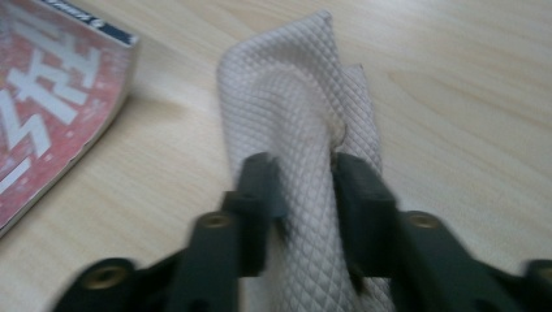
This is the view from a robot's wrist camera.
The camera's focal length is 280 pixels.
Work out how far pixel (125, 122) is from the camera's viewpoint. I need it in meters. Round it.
0.14 meters.
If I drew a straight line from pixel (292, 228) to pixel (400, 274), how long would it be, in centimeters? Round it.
3 centimeters.
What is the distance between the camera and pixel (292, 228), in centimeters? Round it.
8 centimeters.
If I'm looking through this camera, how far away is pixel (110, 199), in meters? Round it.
0.13 meters.
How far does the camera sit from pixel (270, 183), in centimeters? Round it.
8 centimeters.
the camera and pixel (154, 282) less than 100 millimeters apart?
Yes.
